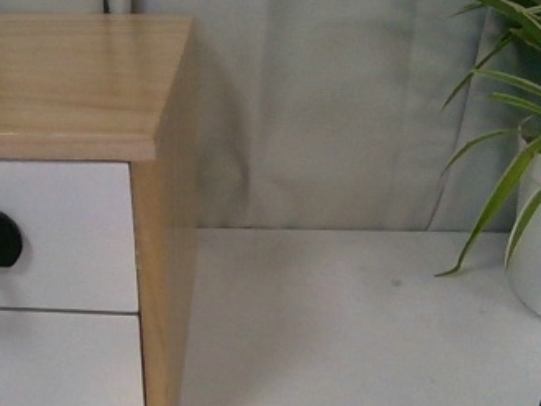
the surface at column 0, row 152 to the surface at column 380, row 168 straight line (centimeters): 40.7
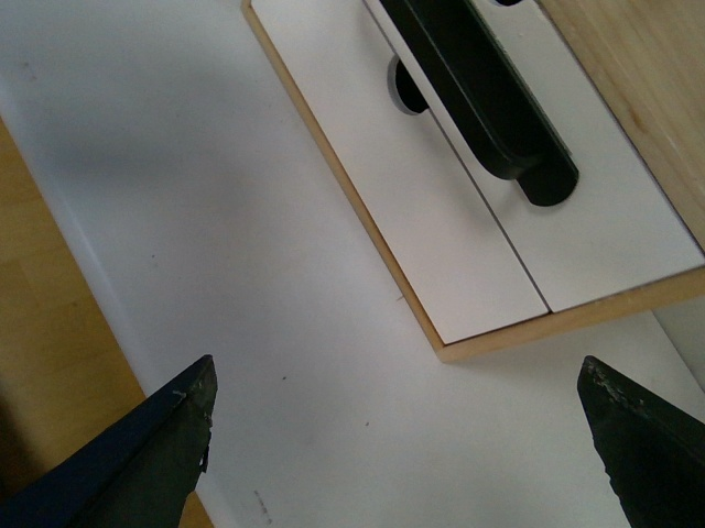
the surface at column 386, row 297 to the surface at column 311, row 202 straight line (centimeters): 9.4
